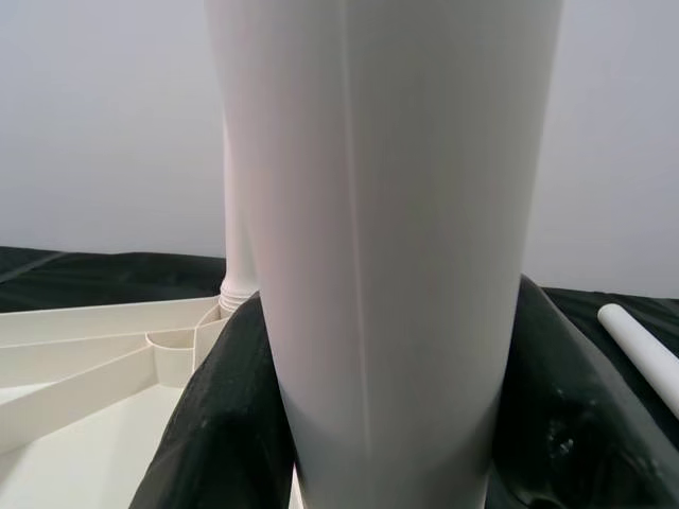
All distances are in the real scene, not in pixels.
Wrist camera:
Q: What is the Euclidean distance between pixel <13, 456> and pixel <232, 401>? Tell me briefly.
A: The real-world distance between pixel <13, 456> and pixel <232, 401> is approximately 27.0cm.
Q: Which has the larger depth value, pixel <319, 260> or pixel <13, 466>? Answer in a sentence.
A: As for pixel <319, 260> and pixel <13, 466>, the farther away is pixel <13, 466>.
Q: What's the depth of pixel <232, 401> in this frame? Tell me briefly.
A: The z-distance from the camera to pixel <232, 401> is 5.5cm.
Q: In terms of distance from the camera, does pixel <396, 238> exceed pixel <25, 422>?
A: No.
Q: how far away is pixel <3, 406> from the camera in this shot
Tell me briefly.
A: Pixel <3, 406> appears at a camera distance of 25.4cm.
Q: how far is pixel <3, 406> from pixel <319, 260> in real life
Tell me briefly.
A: The distance separating pixel <319, 260> and pixel <3, 406> is roughly 29.7cm.
